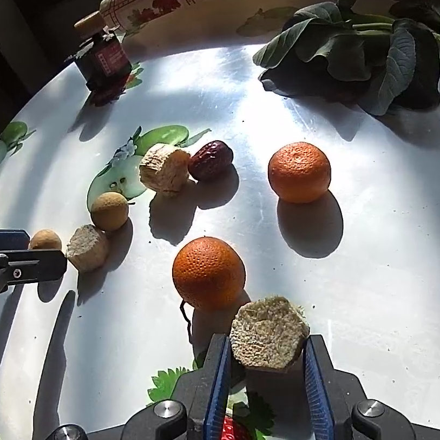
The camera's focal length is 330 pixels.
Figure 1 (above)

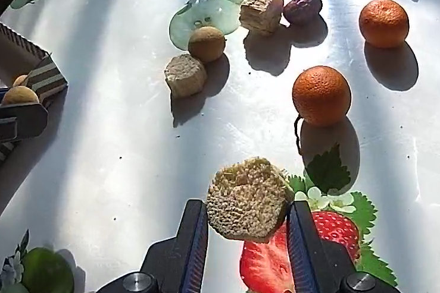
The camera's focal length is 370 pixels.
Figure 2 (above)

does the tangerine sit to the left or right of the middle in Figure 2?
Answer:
Right.
